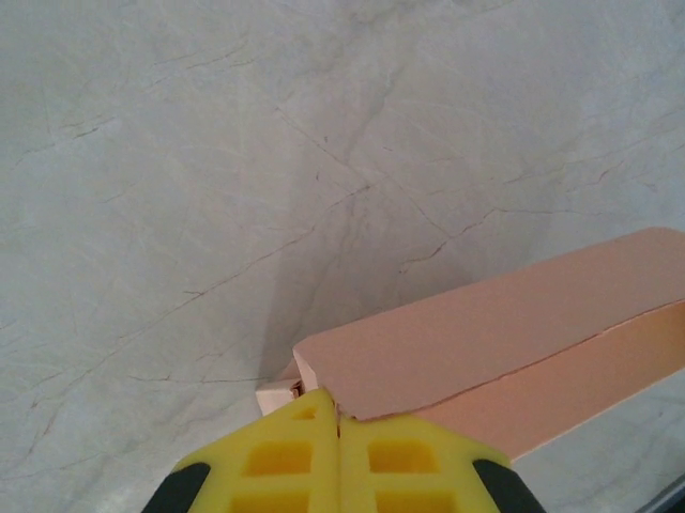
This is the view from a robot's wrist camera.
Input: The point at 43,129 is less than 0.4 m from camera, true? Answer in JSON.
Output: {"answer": true}
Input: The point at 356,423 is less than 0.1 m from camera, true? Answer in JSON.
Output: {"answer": true}
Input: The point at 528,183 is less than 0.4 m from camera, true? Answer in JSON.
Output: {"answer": true}
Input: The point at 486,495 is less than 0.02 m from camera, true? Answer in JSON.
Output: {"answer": false}
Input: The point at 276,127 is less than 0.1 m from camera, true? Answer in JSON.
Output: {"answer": false}
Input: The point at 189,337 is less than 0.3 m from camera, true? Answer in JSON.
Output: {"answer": true}
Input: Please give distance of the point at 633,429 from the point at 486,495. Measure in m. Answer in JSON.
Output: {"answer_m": 0.323}
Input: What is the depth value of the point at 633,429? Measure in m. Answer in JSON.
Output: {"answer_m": 0.297}
